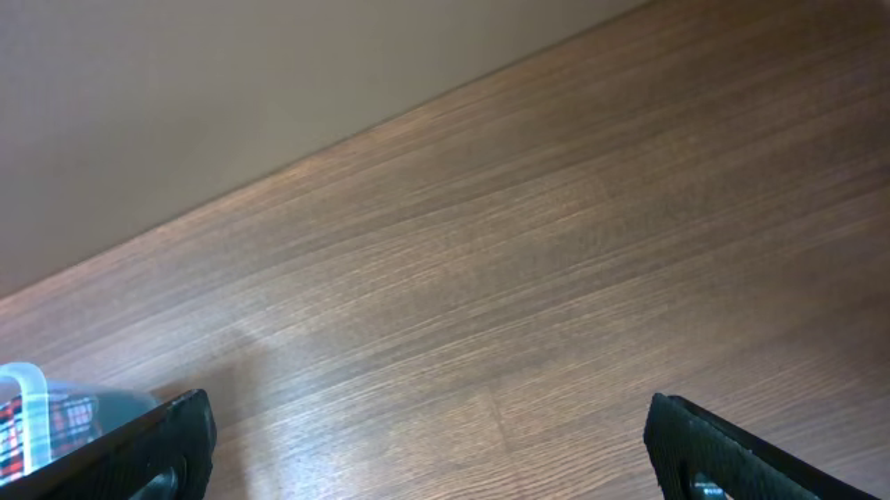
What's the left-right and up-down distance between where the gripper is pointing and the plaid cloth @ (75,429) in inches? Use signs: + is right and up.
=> -10.5, -7.3
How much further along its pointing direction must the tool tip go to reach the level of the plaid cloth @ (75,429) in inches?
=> 6.6
